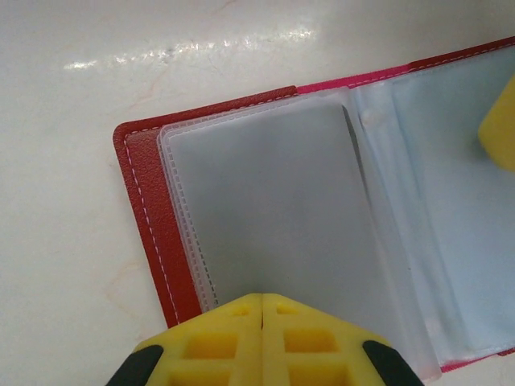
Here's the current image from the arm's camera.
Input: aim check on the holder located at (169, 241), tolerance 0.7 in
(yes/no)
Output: no
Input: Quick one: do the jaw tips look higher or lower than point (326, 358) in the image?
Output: higher
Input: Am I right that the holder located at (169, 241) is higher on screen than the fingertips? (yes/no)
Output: yes
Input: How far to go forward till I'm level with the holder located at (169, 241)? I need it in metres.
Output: 0.012 m
